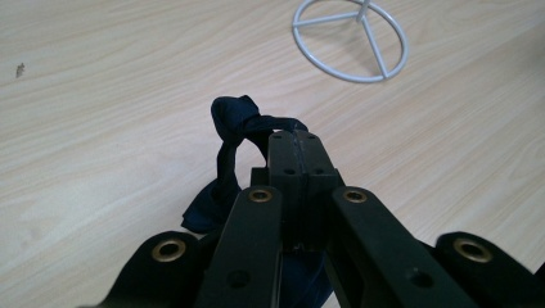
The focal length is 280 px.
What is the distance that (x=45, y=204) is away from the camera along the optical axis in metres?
0.201

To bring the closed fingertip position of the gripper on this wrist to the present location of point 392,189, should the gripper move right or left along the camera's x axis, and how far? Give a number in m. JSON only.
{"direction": "right", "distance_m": 0.099}

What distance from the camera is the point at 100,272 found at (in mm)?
189

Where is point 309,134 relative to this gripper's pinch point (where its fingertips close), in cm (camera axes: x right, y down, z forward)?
(0.6, -1.1, 1.2)

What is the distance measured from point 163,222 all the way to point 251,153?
8.9 centimetres

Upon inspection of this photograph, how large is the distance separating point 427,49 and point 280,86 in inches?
7.87

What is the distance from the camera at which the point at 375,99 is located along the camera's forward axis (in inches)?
11.54

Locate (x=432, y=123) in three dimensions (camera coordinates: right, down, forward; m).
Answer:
(0.168, -0.032, 0.292)

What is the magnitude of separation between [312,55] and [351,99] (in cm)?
6.3

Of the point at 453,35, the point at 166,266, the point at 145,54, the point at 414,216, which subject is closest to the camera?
the point at 166,266

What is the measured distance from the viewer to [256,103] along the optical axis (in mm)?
267

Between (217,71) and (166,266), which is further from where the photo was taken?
(217,71)

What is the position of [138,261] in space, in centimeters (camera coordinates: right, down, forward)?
(-2.8, 2.3, 5.8)

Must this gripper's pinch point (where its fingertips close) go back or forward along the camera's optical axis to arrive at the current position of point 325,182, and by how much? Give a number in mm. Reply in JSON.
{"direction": "back", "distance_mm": 27}

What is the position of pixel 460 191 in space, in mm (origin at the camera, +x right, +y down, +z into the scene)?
(178, 36, 263)

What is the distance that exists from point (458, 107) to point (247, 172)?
0.813 ft

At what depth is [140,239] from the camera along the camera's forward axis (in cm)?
20.2

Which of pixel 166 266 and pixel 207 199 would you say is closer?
pixel 166 266

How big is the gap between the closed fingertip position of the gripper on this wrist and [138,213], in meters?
0.154

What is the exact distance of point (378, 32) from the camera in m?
0.337

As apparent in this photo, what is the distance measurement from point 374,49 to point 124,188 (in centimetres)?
28.1

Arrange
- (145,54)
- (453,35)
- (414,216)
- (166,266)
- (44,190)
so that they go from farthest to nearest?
(453,35), (145,54), (414,216), (44,190), (166,266)

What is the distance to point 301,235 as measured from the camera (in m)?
0.088

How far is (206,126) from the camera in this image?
249 millimetres

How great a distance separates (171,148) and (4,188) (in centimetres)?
11.9

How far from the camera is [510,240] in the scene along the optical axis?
0.249 meters
